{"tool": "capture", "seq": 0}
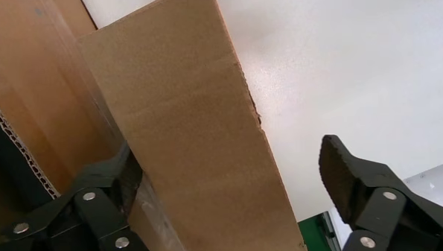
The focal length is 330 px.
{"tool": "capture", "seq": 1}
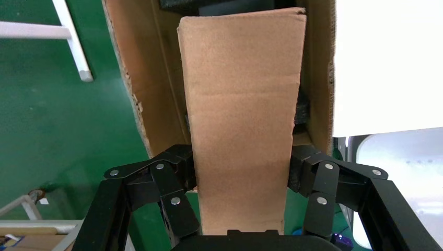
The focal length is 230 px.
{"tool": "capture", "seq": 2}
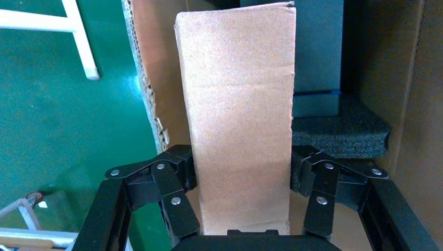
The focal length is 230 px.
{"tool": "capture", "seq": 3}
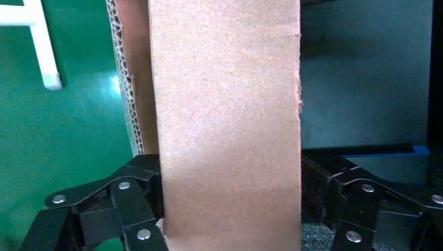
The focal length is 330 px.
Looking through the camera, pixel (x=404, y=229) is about 11.1 centimetres away.
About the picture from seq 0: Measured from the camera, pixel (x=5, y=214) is 45.9 centimetres away.
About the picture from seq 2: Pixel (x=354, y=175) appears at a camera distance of 11.3 centimetres.
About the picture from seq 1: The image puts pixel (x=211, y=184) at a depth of 13.3 centimetres.
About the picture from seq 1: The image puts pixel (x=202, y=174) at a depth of 13.0 centimetres.
